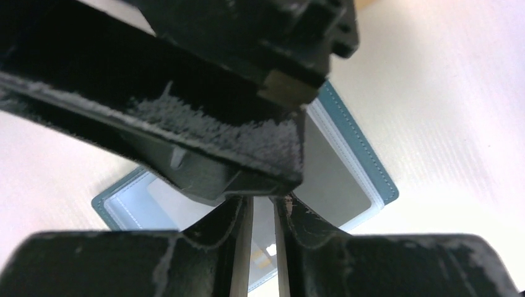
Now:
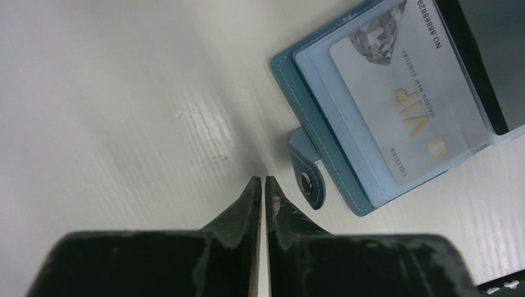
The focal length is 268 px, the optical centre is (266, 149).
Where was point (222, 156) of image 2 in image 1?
hidden
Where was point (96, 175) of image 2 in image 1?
out of view
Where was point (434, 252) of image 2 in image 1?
on the gripper
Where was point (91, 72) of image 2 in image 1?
out of view
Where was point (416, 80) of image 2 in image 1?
hidden
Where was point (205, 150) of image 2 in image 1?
hidden
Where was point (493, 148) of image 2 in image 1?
hidden
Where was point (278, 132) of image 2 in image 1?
hidden
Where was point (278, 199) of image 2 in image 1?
on the gripper
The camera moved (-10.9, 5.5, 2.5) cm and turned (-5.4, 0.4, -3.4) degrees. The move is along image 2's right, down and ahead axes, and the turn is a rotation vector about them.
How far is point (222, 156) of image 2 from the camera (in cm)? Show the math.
Match in image 1: hidden, so can't triangulate
Depth ≈ 15.2 cm
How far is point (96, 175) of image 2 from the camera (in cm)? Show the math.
Match in image 1: out of view, so can't triangulate
Depth ≈ 15.4 cm
